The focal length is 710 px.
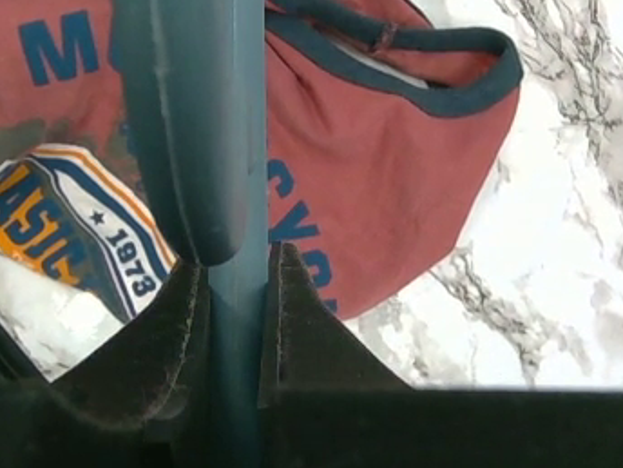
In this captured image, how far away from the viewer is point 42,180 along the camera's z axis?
0.326m

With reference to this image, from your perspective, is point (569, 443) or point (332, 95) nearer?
point (569, 443)

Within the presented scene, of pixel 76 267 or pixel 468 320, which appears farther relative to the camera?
pixel 468 320

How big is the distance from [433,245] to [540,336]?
0.106m

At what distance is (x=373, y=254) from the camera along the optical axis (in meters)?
0.349

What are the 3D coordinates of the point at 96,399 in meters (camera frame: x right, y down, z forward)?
(-0.022, 0.017, 0.073)

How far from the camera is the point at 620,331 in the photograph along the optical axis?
0.416 m

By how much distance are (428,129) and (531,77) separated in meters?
0.095

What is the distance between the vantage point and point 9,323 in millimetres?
358

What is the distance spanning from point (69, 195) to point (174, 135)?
268mm

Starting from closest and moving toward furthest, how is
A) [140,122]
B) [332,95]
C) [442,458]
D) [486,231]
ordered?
[442,458] → [140,122] → [332,95] → [486,231]

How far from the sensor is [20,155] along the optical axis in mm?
295

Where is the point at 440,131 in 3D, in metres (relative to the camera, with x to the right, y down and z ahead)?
(0.062, -0.049, 0.340)

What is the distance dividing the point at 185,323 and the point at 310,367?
0.023 m

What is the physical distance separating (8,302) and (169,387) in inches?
12.25

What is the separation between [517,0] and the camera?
388 millimetres

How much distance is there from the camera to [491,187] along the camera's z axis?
395mm

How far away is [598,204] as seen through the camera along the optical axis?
407 mm

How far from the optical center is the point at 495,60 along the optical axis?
37.1cm

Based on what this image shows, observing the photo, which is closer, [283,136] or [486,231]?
[283,136]

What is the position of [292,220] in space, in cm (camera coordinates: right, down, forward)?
(-0.9, -0.7, 34.2)

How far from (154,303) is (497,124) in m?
0.278

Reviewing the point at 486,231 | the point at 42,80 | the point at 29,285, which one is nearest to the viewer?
the point at 42,80
